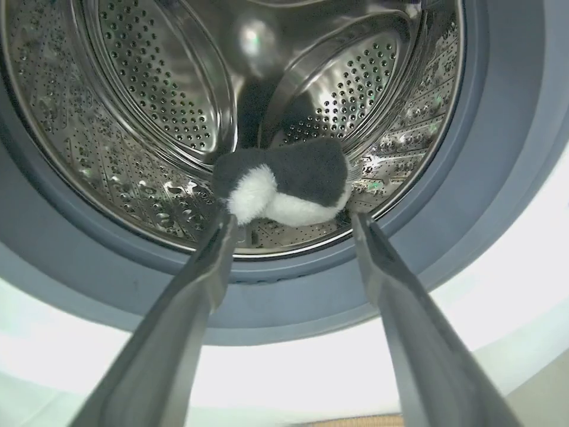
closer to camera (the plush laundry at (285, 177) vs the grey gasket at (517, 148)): grey gasket
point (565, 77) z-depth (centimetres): 11.0
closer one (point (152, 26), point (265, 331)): point (265, 331)
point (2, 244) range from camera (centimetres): 16.8
